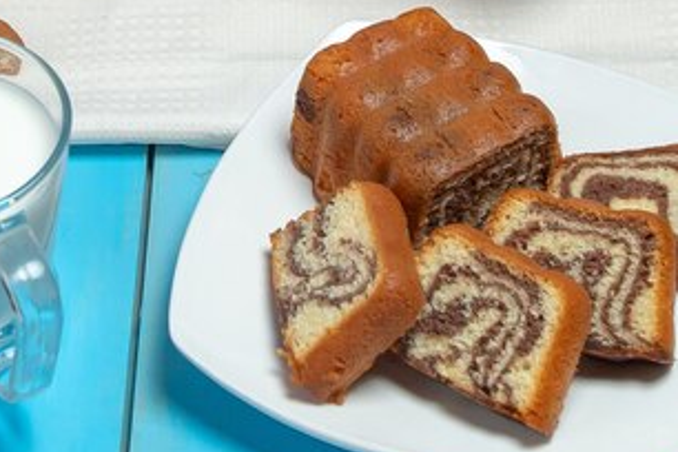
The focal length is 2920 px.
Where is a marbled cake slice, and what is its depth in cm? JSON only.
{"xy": [497, 326], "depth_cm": 92.0}
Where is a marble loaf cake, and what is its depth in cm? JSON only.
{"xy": [419, 120], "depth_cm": 96.1}
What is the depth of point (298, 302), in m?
0.93
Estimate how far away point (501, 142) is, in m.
0.95
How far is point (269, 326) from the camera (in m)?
0.94
